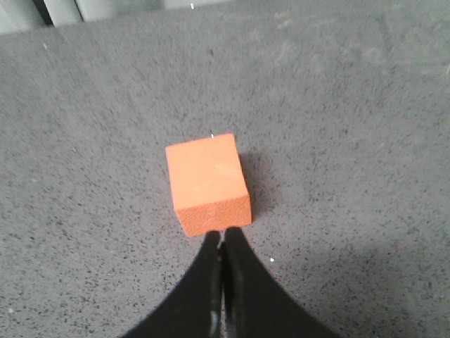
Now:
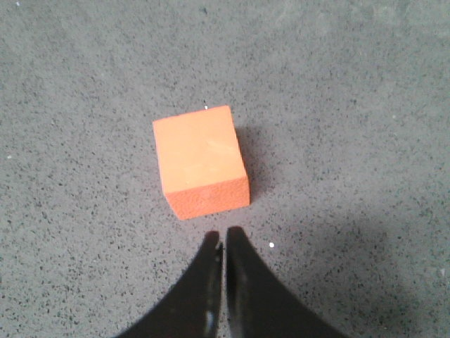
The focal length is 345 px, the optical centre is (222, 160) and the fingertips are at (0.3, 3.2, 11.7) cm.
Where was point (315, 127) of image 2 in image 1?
[310, 153]
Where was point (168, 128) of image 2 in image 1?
[179, 153]
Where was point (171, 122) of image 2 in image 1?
[181, 148]
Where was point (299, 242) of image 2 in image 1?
[297, 257]
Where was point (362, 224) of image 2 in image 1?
[354, 241]
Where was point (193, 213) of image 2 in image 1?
[200, 229]
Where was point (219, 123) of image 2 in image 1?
[224, 148]
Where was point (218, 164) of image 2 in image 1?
[223, 184]
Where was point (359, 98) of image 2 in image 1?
[350, 128]
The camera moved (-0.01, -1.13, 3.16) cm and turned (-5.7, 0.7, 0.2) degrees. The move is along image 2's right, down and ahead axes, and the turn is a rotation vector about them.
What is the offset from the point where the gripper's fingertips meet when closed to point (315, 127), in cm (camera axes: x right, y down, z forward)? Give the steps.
Match in image 1: (310, 153)
Lens distortion: small
Corrected for the turn = (310, 153) rotated by (5.7, -0.7, -0.2) degrees = (306, 118)
Disparity in x = 306 - 315 = -9 px, too small to triangulate
Depth ≈ 31.7 cm
Right of the camera = (x - centre x) * depth / focal length = (315 - 222) * 31.7 / 345 = 8.5 cm
Down from the camera = (y - centre y) * depth / focal length = (127 - 160) * 31.7 / 345 = -3.0 cm
Offset = (right, down, depth) - fingertips = (8.5, -3.0, 31.7) - (0.3, 3.2, 11.7) = (8.2, -6.2, 20.0) cm
Between the fingers? no
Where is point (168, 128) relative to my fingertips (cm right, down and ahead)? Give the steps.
Match in image 1: (179, 153)
Lens distortion: small
Corrected for the turn = (179, 153) rotated by (5.7, -0.7, -0.2) degrees = (174, 119)
Disparity in y = 119 - 128 = -9 px, too small to triangulate
Depth ≈ 25.6 cm
Right of the camera = (x - centre x) * depth / focal length = (168 - 222) * 25.6 / 345 = -4.0 cm
Down from the camera = (y - centre y) * depth / focal length = (128 - 160) * 25.6 / 345 = -2.4 cm
Offset = (right, down, depth) - fingertips = (-4.0, -2.4, 25.6) - (0.3, 3.2, 11.7) = (-4.3, -5.6, 13.9) cm
Between the fingers? no
